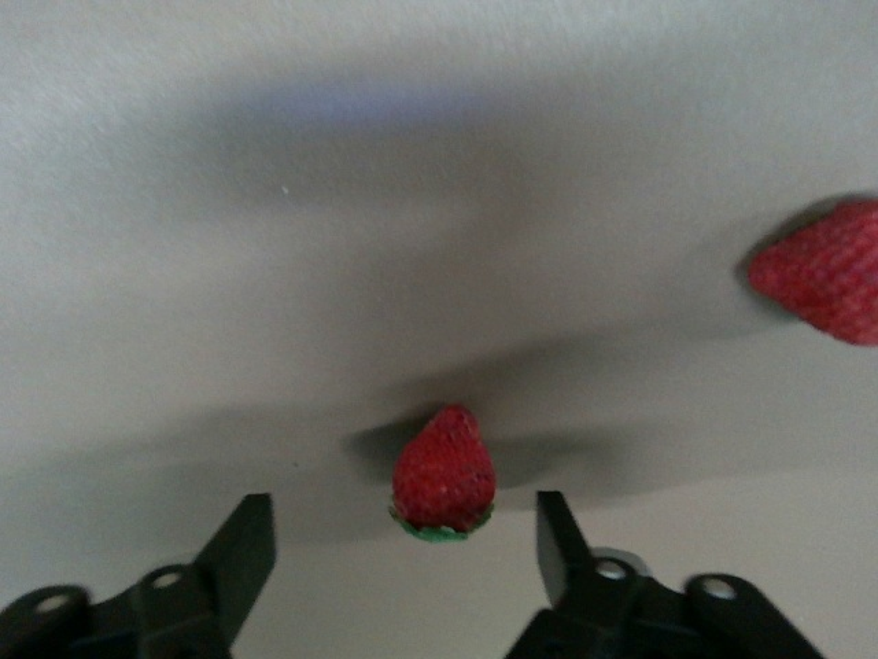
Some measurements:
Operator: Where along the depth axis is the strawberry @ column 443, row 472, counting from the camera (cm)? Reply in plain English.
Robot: Maybe 14.4 centimeters.
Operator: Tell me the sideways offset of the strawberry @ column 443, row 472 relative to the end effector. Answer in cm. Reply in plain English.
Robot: It's 1.1 centimeters right.
